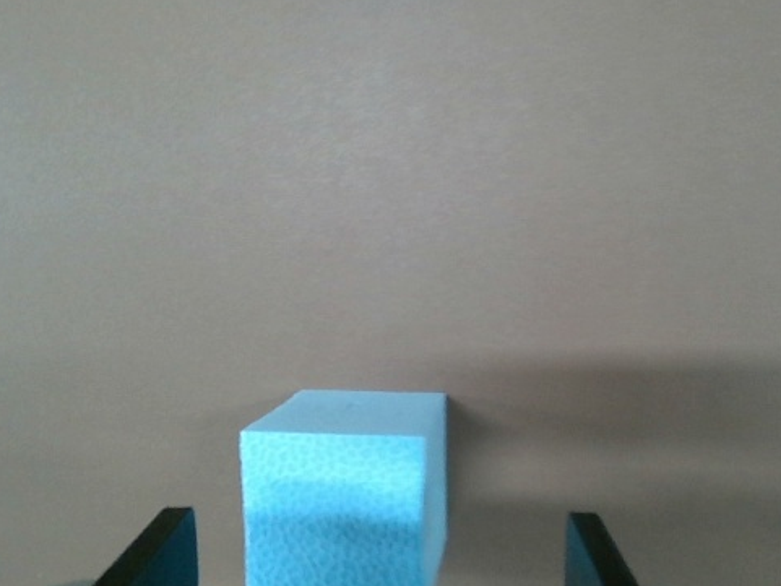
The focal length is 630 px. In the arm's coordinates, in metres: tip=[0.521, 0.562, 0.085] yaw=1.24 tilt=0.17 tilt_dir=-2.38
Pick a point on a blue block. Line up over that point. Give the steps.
Blue block: pixel (343, 468)
Spot straight below the gripper: (395, 507)
Error right in the image ≈ -0.015 m
Error up in the image ≈ 0.011 m
Image right, in the arm's axes = (cos(yaw), sin(yaw)) = (cos(1.24), sin(1.24)) = (0.325, 0.946)
Image up, in the arm's axes = (-sin(yaw), cos(yaw)) = (-0.946, 0.325)
Move = error right × image right + error up × image up = -0.015 × (0.325, 0.946) + 0.011 × (-0.946, 0.325) = (-0.015, -0.011) m
Goal = tip + move = (0.521, 0.562) + (-0.015, -0.011) = (0.506, 0.551) m
Distance to move = √((-0.015)² + (-0.011)²) = 0.019 m
Already lined up (within 0.02 m)? 0.019 < 0.02, so yes
